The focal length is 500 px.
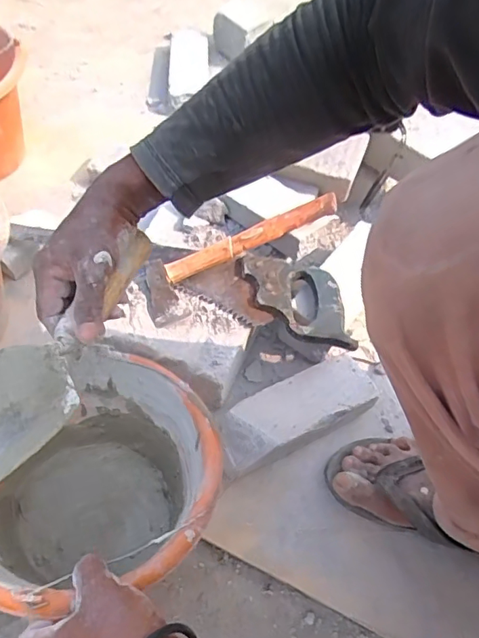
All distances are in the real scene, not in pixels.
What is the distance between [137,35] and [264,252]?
80.8cm

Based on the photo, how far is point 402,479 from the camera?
552 mm

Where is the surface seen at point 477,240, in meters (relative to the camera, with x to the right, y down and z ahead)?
(0.099, -0.030, 0.232)

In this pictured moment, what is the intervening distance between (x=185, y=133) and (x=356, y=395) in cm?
36.3

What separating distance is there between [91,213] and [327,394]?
0.354 m

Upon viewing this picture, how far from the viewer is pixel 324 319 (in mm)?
618

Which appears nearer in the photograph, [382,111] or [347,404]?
[382,111]

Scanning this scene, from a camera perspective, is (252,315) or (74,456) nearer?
(74,456)

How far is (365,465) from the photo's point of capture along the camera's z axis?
22.71 inches

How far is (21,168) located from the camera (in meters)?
0.933

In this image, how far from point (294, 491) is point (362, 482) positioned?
0.252 feet

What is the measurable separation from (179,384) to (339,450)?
9.63 inches

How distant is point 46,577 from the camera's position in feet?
1.528

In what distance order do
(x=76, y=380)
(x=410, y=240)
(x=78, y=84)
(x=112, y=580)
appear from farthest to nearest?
(x=78, y=84), (x=76, y=380), (x=112, y=580), (x=410, y=240)

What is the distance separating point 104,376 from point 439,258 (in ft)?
1.176

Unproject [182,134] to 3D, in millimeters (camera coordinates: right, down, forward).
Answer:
(-46, -137, 411)

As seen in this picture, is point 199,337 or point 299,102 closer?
point 299,102

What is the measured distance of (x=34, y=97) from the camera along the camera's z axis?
1089 millimetres

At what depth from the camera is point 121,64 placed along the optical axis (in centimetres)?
118.3

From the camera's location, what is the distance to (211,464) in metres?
0.409

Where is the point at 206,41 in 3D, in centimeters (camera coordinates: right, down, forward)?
(-7.8, -57.6, 117.8)

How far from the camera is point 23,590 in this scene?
1.079 ft

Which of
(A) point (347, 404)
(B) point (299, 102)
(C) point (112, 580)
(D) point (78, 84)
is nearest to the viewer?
(C) point (112, 580)
